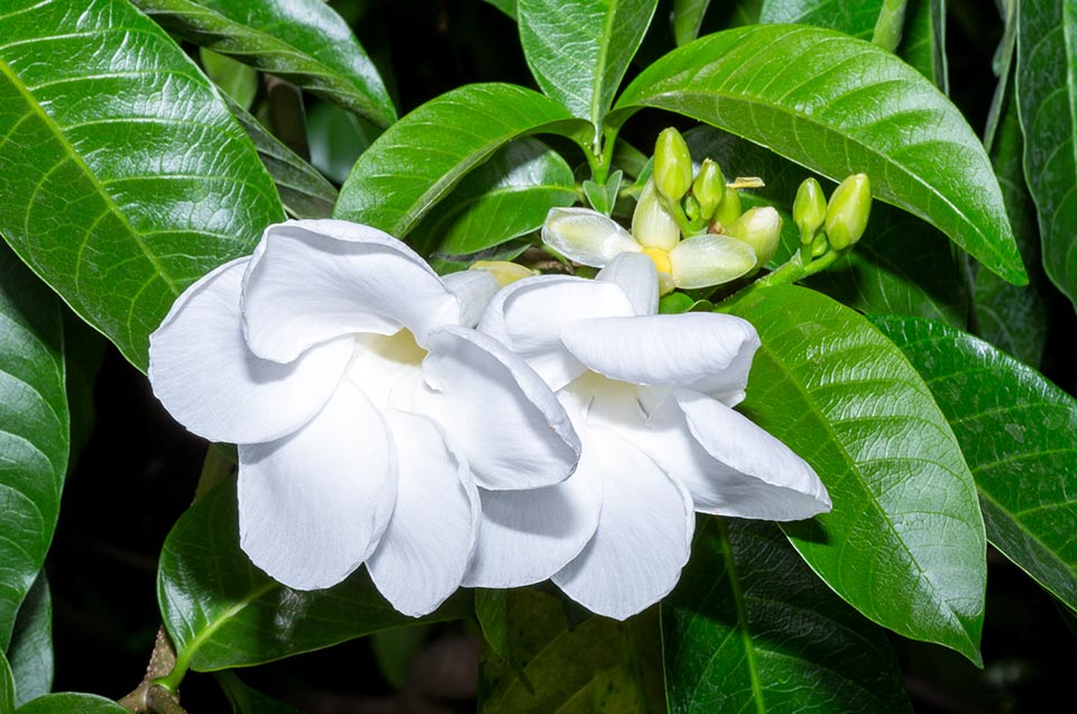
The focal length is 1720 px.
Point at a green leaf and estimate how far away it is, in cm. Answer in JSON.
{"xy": [839, 122], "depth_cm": 35.0}
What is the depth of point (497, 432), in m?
0.294
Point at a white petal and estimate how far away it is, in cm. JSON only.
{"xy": [337, 287], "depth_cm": 30.0}
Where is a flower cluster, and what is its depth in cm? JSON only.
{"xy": [469, 422], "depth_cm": 30.0}
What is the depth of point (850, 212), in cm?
33.7
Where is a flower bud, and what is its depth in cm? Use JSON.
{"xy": [848, 211], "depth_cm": 33.7}
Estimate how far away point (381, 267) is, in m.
0.293
